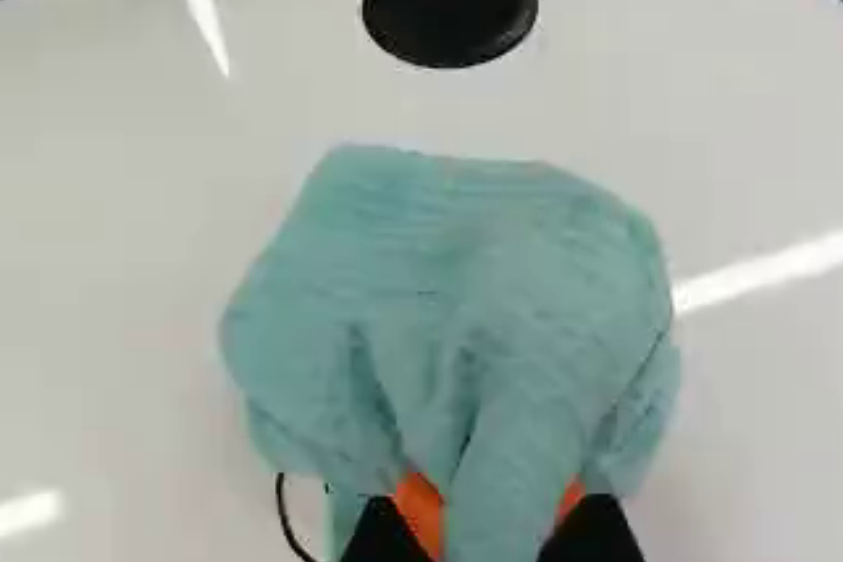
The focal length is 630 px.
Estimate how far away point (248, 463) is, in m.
0.234
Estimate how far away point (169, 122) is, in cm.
29.8
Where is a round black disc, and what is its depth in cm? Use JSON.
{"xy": [445, 6], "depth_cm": 32.2}
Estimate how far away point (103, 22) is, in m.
0.324
